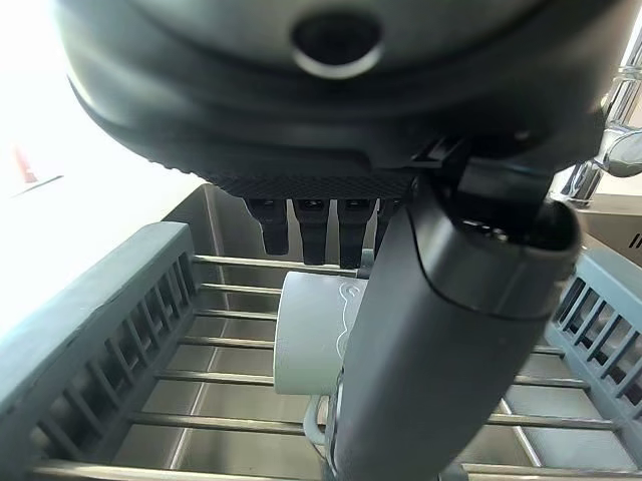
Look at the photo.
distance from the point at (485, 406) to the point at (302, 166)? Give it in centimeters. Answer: 7.0 cm
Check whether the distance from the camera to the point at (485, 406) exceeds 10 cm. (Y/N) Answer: N
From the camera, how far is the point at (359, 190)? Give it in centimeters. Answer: 7.9 cm
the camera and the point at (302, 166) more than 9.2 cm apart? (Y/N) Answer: N
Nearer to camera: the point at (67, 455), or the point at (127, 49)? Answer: The point at (127, 49)
